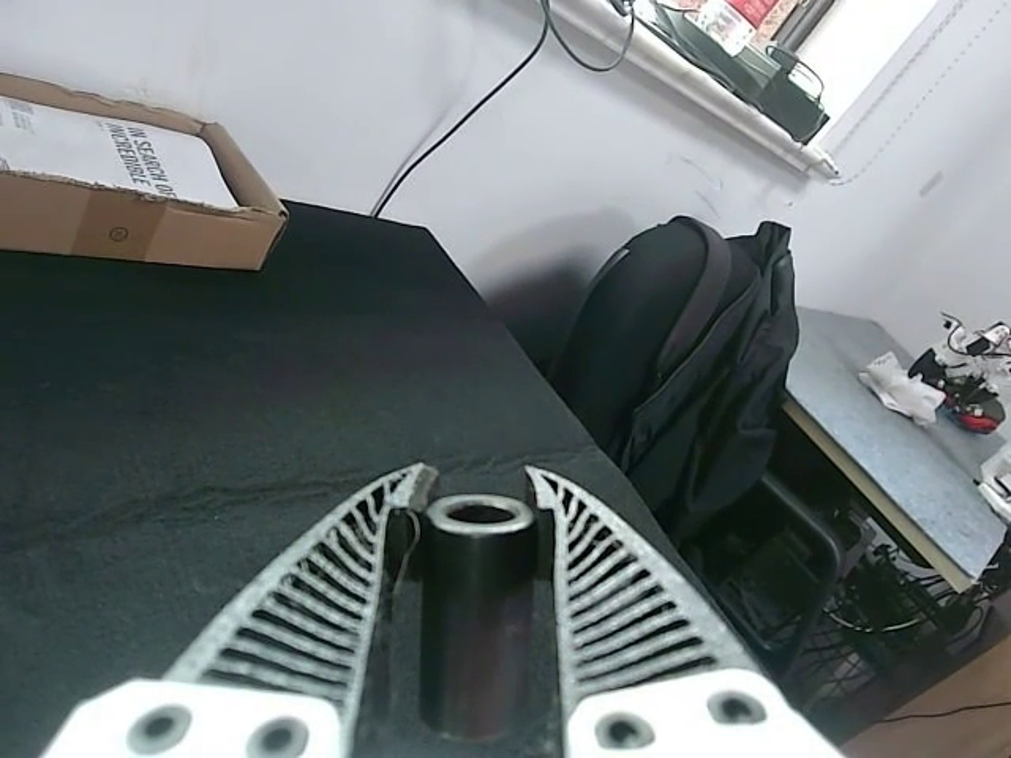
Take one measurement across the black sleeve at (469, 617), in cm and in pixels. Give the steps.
Real size ≈ 1.9 cm
Endpoints: (421, 614), (531, 621)
Size in the image = √((531 - 421)² + (621 - 614)²) = 110 px
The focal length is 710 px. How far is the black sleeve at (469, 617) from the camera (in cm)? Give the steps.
Distance from the camera = focal length × real size / size in the image = 710 × 1.9 / 110 = 12.3 cm
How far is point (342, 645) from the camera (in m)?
0.09
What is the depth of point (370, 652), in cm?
9.0
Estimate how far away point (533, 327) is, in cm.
101.9
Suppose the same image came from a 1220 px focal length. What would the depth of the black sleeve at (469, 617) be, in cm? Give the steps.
Distance from the camera = focal length × real size / size in the image = 1220 × 1.9 / 110 = 21.1 cm
